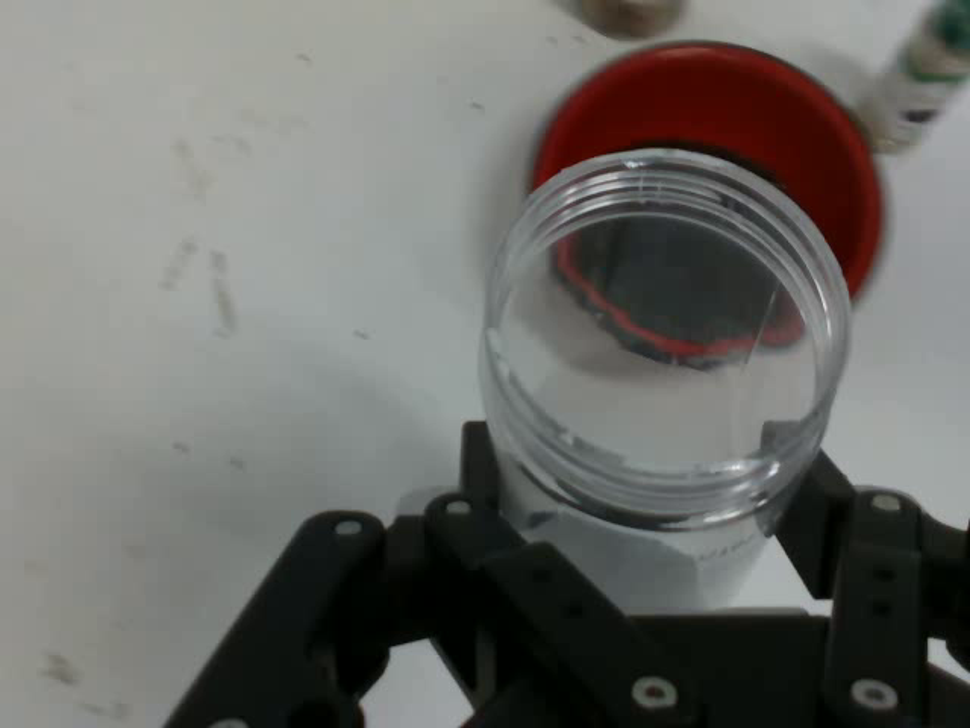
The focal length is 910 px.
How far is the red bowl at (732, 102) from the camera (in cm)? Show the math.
Actual span ≈ 14.0 cm
Edges: (573, 93), (881, 199)
Span in the image = √((881 − 573)² + (199 − 93)²) = 326 px
Distance = focal length × actual span ÷ span in the image = 910 × 14.0 ÷ 326 = 39.1 cm
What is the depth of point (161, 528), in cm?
40.7
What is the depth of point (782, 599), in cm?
40.9
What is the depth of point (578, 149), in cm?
42.2
